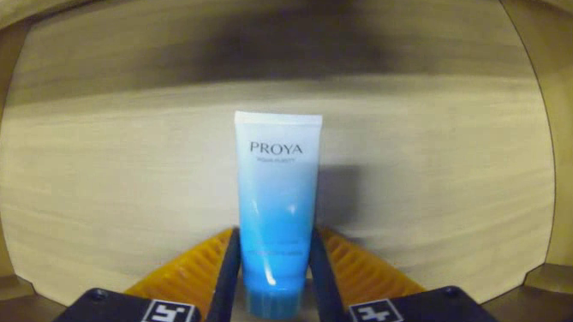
How wide does the hand have to open to take the blue-and-white soft plastic squeeze tube at (277, 198)? [centimetres] No need to be exact. Spell it out.
Answer: Three centimetres.
